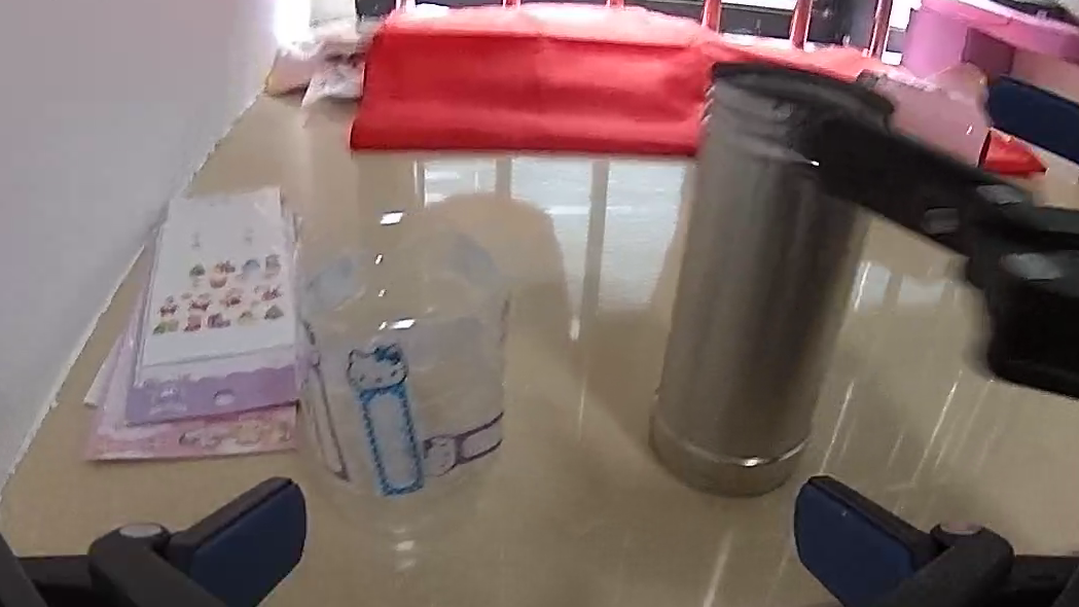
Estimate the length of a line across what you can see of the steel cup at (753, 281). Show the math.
Actual size ≈ 5.7 cm
Edges: (680, 267), (848, 300)
Apparent size = √((848 − 680)² + (300 − 267)²) = 171 px
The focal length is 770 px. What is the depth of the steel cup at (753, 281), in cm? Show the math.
Distance = focal length × actual size ÷ apparent size = 770 × 5.7 ÷ 171 = 25.7 cm
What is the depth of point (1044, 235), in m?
0.111
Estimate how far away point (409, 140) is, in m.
0.552
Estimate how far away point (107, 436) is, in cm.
26.9
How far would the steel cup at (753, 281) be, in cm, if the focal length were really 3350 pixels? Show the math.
Distance = focal length × actual size ÷ apparent size = 3350 × 5.7 ÷ 171 = 111.7 cm
